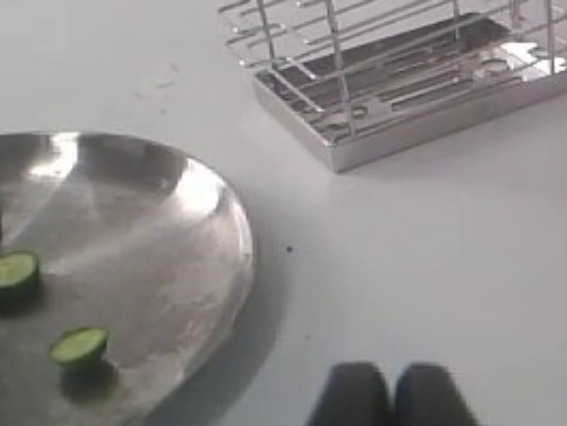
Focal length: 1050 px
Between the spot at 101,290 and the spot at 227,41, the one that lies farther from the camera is the spot at 227,41.
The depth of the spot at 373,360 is 39.2 cm.
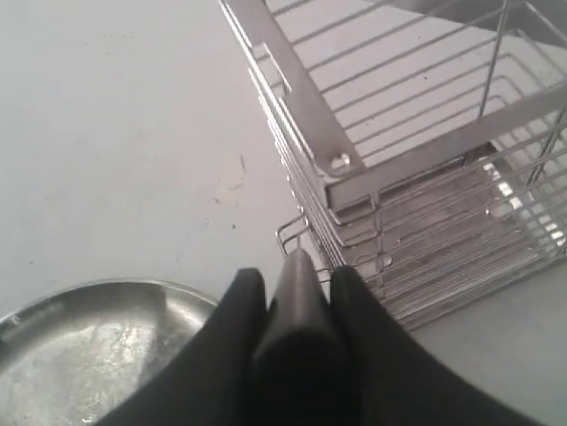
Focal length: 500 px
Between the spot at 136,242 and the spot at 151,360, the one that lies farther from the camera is the spot at 136,242.
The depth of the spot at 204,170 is 39.3 cm.
